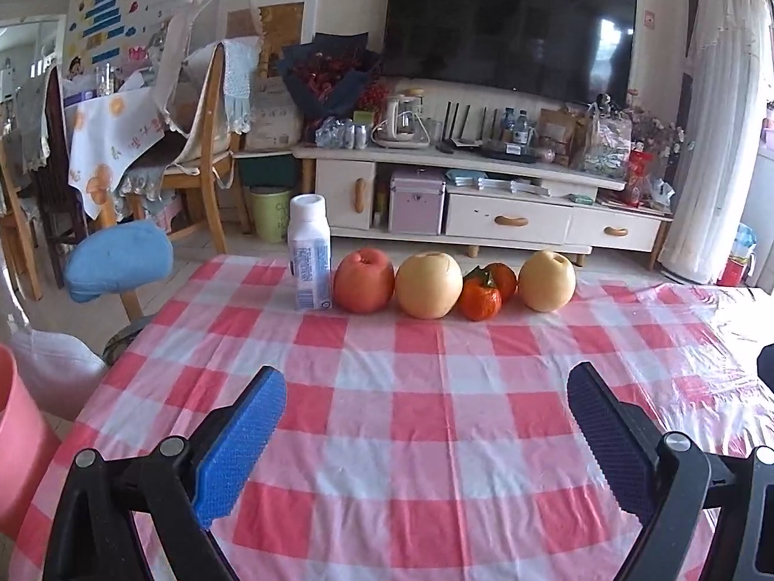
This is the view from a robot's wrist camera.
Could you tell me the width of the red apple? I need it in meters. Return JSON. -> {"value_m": 0.074}
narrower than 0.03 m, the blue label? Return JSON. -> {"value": false}
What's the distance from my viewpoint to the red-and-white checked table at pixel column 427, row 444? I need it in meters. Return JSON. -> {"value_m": 0.274}
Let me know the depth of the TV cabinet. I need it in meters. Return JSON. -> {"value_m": 1.449}
